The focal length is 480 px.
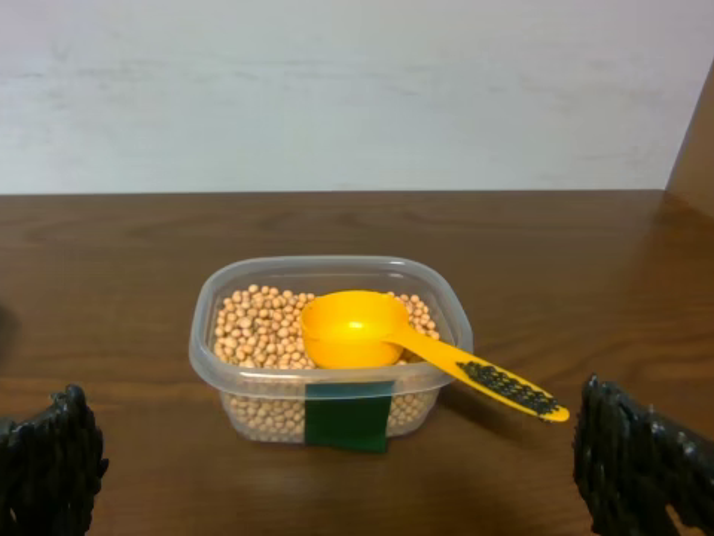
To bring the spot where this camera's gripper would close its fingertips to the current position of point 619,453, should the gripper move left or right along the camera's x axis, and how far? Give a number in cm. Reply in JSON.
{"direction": "right", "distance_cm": 5.2}

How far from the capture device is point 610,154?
0.656 meters

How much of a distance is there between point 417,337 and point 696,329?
0.958 feet

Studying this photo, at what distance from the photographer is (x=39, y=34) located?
475 mm

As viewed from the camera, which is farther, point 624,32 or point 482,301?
point 624,32

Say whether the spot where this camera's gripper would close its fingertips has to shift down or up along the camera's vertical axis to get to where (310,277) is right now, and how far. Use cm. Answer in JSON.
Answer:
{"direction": "up", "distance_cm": 2.8}

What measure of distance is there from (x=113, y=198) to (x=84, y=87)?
0.130 m

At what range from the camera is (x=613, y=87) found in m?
0.608

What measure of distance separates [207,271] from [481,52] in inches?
15.53

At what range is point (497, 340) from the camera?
0.384 meters

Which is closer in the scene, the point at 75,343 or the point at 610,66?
the point at 75,343

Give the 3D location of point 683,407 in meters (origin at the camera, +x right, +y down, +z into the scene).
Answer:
(0.218, 0.093, 0.335)

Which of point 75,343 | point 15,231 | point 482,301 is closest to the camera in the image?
point 75,343

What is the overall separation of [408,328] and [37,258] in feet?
1.269

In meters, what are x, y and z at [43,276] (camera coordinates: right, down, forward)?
(-0.287, 0.007, 0.423)

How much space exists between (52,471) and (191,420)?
0.236m

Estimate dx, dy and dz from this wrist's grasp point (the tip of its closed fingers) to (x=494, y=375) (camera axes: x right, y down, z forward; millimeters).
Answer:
(71, 17, 140)

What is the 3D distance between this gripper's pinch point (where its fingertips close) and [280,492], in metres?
0.192

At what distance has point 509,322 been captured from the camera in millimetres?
404

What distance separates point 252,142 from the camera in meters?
0.569

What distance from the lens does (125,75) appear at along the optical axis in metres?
0.508

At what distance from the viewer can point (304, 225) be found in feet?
1.748

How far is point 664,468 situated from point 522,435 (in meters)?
0.248

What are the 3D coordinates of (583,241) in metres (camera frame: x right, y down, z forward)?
(0.245, -0.028, 0.538)

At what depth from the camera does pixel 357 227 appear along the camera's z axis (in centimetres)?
54.0

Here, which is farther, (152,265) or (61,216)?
(61,216)

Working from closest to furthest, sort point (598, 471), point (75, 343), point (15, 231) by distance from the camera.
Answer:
point (598, 471), point (75, 343), point (15, 231)
